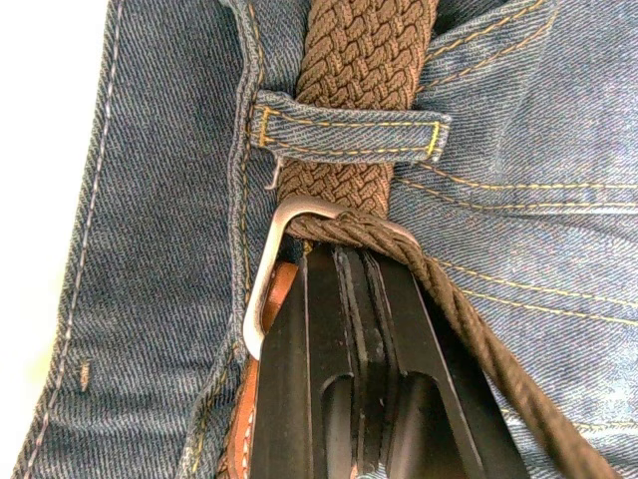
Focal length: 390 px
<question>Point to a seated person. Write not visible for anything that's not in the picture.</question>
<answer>not visible</answer>
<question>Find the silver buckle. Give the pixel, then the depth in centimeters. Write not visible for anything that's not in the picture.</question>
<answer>269,260, 9.0 cm</answer>
